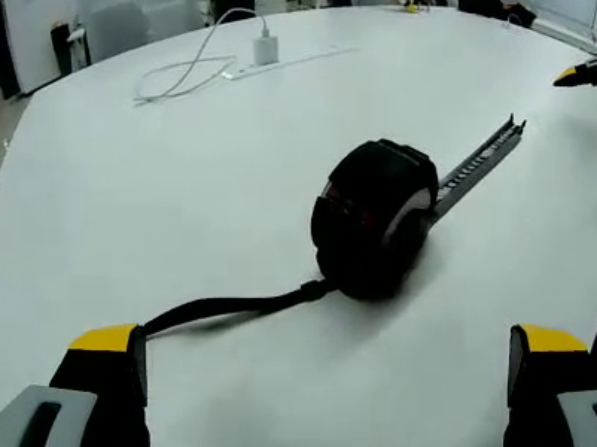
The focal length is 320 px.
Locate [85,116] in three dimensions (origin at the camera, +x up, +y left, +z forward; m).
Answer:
(0.175, 0.398, 0.458)

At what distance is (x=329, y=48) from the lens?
0.631 metres

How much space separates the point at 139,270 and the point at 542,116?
23.17 inches

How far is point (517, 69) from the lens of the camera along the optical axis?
0.571m

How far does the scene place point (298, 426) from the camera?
14.4 centimetres

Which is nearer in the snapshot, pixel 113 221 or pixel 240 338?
pixel 240 338

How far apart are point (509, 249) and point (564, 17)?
536.3 centimetres

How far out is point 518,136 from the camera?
321 mm

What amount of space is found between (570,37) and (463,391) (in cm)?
300.3

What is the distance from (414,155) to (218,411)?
0.185 meters

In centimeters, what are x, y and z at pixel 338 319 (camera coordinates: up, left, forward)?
(-6.1, -2.4, 19.1)

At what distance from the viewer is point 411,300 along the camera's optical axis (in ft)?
0.645

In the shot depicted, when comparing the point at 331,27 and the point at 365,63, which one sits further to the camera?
the point at 331,27

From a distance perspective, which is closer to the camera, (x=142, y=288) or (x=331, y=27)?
(x=142, y=288)

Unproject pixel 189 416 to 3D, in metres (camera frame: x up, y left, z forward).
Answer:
(-0.110, 0.065, 0.148)

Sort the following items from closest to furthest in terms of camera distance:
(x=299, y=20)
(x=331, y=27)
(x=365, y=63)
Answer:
(x=365, y=63) → (x=331, y=27) → (x=299, y=20)

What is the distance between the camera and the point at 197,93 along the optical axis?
0.472m

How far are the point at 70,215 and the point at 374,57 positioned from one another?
1.992 ft

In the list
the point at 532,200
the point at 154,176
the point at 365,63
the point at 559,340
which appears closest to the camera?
the point at 559,340

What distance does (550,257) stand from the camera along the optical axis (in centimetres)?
20.5

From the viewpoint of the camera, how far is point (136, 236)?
25.2 cm

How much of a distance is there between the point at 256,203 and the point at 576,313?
0.285 meters

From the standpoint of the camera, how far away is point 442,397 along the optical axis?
14.8 cm
